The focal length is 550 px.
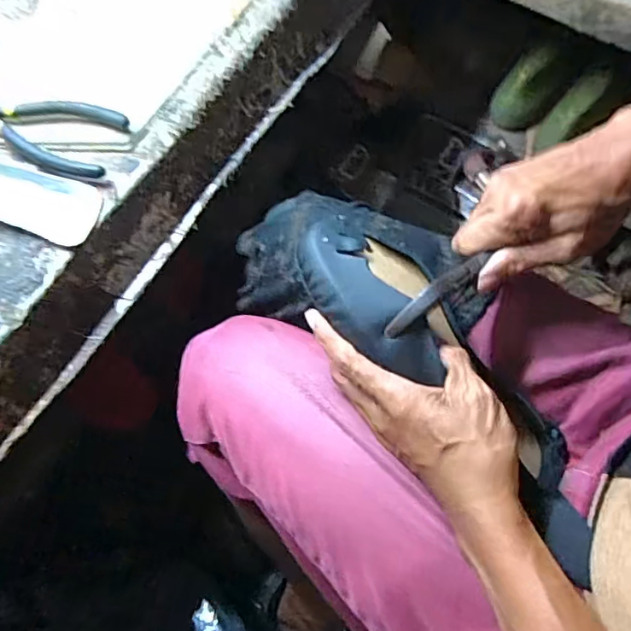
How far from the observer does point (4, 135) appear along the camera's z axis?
459 millimetres

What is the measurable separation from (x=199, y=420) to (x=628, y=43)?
27.37 inches

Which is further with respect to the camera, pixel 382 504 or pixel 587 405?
pixel 587 405

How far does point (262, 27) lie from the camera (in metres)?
0.525

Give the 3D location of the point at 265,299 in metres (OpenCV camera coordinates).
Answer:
(-0.047, -0.014, 0.525)

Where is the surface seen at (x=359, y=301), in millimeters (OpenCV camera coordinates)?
(31, -9, 395)

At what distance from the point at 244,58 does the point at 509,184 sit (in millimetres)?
268

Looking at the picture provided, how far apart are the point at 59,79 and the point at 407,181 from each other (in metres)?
0.550

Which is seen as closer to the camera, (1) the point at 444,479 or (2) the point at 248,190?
(1) the point at 444,479

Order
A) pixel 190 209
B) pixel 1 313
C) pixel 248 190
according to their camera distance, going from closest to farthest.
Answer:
pixel 1 313, pixel 190 209, pixel 248 190

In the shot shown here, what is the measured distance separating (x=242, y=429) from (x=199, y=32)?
356 millimetres

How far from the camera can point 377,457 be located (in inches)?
15.56

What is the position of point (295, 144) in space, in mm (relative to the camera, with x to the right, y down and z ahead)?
(-30, -251, 849)

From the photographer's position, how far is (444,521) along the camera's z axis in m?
0.373

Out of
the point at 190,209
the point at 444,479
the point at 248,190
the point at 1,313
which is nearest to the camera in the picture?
the point at 444,479

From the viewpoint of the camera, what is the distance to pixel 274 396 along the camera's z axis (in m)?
0.431

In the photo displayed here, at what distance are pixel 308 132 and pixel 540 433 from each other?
1.913 ft

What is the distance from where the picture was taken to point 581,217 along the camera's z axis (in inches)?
15.08

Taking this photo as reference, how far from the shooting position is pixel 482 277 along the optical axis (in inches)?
15.85

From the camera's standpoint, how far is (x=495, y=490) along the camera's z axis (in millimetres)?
342

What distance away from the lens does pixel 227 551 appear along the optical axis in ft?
2.357

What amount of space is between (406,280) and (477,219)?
2.64 inches
